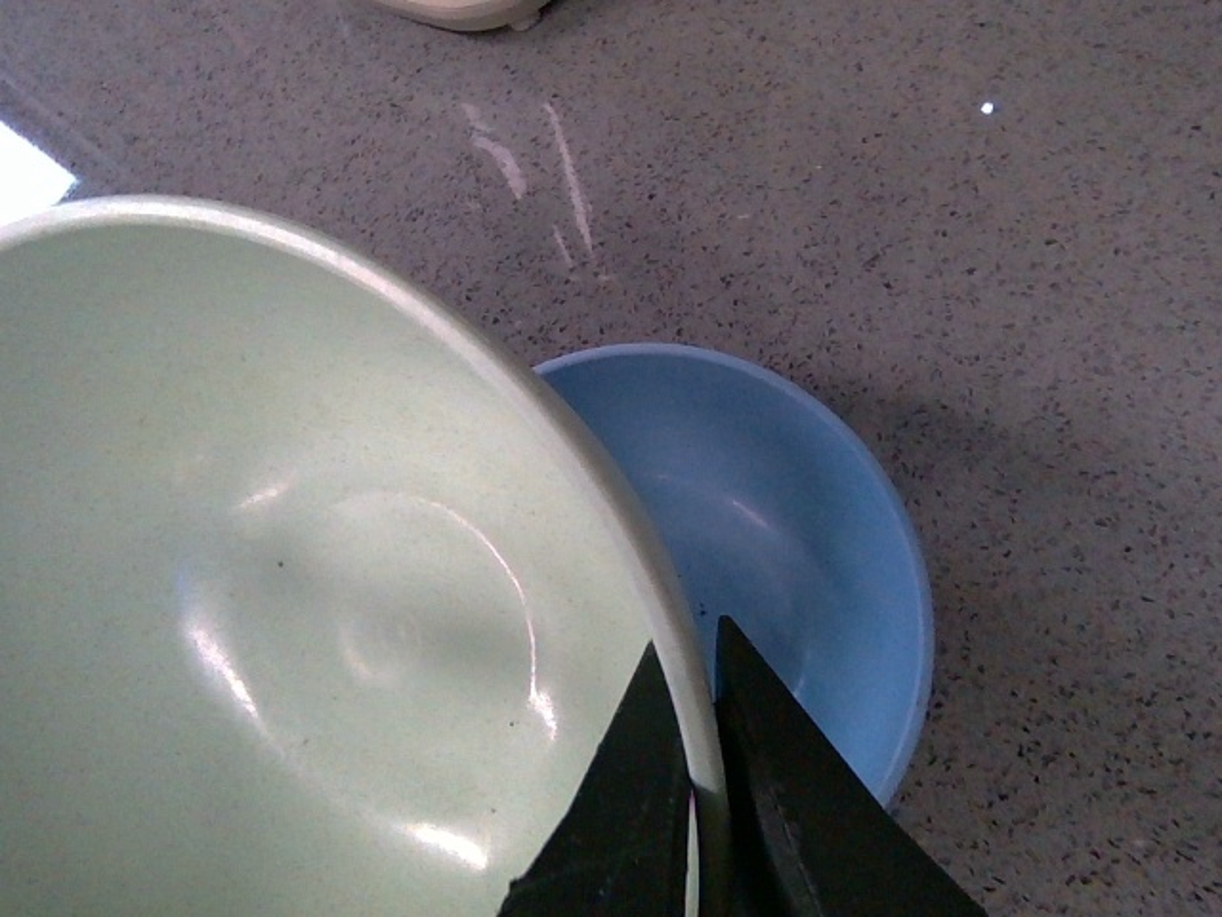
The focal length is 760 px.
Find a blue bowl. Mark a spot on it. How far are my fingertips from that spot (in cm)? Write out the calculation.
Where the fingertips would meet: at (671, 638), depth: about 10.0 cm
Blue bowl: at (783, 524), depth: about 20.7 cm
Forward = object depth - fingertip depth = 20.7 - 10.0 = 10.7 cm
Right of the fingertips: about 3.9 cm
Down from the fingertips: about -0.7 cm
Distance = sqrt(forward^2 + right^2 + down^2) = sqrt(10.7^2 + 3.9^2 + (-0.7)^2) = 11.4 cm
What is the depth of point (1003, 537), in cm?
21.0
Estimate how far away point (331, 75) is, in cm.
33.4
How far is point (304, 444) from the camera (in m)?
0.130
